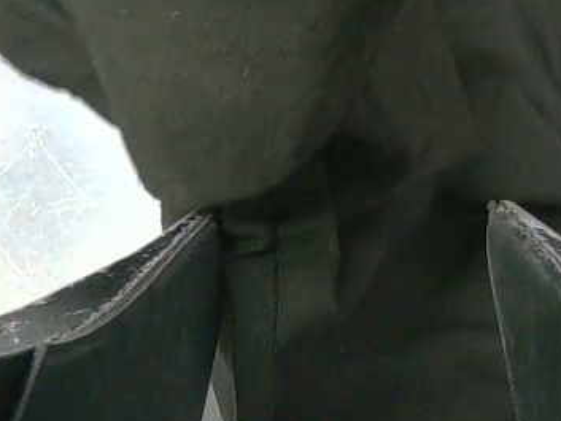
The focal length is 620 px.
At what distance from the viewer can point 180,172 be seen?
14.3 cm

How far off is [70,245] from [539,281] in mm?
366

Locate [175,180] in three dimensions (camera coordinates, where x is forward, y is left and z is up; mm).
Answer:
(145, 23, 7)

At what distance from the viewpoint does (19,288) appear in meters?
0.429

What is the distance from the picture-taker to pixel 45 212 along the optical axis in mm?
424

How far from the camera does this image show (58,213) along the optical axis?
16.67 inches

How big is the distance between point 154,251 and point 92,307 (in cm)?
2.4

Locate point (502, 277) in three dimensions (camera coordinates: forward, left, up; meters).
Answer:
(0.131, -0.048, -0.015)

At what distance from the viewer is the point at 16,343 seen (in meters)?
0.077

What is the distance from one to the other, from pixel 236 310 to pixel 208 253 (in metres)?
0.028

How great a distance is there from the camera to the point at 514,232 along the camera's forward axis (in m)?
0.120

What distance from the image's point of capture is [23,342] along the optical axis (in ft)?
0.254

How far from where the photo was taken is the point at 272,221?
0.151 m

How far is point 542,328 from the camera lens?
10.2 centimetres

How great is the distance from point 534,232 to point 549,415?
0.110 ft

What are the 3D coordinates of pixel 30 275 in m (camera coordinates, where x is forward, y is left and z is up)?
(0.427, 0.158, -0.040)
